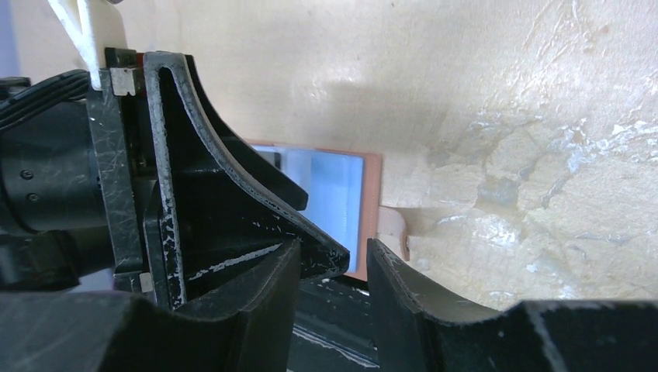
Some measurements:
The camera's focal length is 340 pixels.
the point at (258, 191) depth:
5.1in
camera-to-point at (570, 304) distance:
1.3in
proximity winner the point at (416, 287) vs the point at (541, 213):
the point at (416, 287)
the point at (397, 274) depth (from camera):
3.9in
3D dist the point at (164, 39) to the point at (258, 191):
12.2in
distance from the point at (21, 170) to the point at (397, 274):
5.5in
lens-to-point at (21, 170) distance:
4.8in
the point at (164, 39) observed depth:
13.8in
